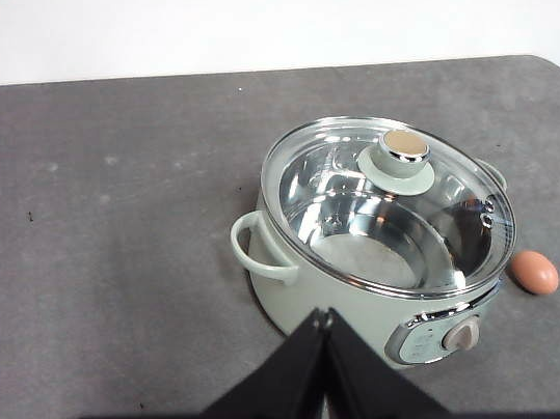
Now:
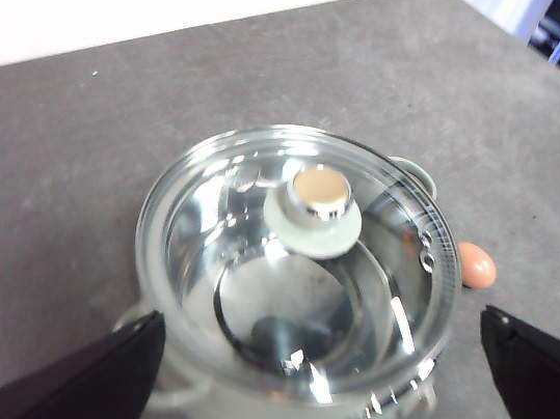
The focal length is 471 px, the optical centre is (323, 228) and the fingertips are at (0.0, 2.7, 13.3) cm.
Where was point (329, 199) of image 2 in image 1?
[410, 152]
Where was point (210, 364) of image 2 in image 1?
[302, 249]
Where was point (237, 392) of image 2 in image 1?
[320, 270]
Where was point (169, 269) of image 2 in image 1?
[282, 199]
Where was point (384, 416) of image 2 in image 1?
[431, 331]
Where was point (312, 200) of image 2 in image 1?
[397, 150]
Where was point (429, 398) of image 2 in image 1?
[473, 332]
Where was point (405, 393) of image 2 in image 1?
[452, 314]
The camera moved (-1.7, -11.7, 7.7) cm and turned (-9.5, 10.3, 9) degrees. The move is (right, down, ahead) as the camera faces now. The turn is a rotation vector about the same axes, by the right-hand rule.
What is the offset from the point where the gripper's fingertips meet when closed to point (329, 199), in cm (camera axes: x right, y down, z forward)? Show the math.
Match in image 1: (410, 152)
Lens distortion: small
With the camera's turn undone = (410, 152) rotated by (9.5, -10.3, -9) degrees = (307, 64)
Parallax in y = 64 - 199 = -135 px
Pixels from centre = 64 - 228 = -164 px
Depth = (focal length * move down - pixels from centre * move ahead) / parallax = (471 * (-11.7) - (-164) * 7.7) / (-135) = (-5510.7 - (-1262.8)) / (-135) = -4247.9 / (-135) = 31.5 cm
Right of the camera = (x - centre x) * depth / focal length = (329 - 323) * 31.5 / 471 = 0.4 cm
Down from the camera = (y - centre y) * depth / focal length = (199 - 228) * 31.5 / 471 = -1.9 cm
Offset = (right, down, depth) - fingertips = (0.4, -1.9, 31.5) - (0.0, 2.7, 13.3) = (0.4, -4.6, 18.2) cm
Between the fingers? no
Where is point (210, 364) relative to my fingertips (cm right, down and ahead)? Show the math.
Match in image 1: (302, 249)
Lens distortion: small
With the camera's turn undone = (302, 249) rotated by (9.5, -10.3, -9) degrees = (213, 180)
Parallax in y = 180 - 364 = -184 px
Pixels from centre = 180 - 228 = -48 px
Depth = (focal length * move down - pixels from centre * move ahead) / parallax = (471 * (-11.7) - (-48) * 7.7) / (-184) = (-5510.7 - (-369.6)) / (-184) = -5141.1 / (-184) = 27.9 cm
Right of the camera = (x - centre x) * depth / focal length = (210 - 323) * 27.9 / 471 = -6.7 cm
Down from the camera = (y - centre y) * depth / focal length = (364 - 228) * 27.9 / 471 = 8.1 cm
Offset = (right, down, depth) - fingertips = (-6.7, 8.1, 27.9) - (0.0, 2.7, 13.3) = (-6.7, 5.4, 14.6) cm
Between the fingers? no
